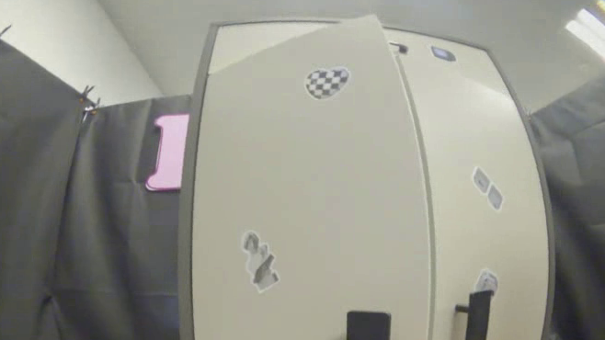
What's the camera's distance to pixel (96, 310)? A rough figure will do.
68 cm.
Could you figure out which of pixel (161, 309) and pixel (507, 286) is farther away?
Pixel (161, 309).
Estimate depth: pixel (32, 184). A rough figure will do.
70 cm.
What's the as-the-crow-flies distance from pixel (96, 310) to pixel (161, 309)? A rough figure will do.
24 cm.
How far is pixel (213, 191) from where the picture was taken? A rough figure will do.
35 cm.
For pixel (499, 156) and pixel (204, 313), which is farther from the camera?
Pixel (499, 156).
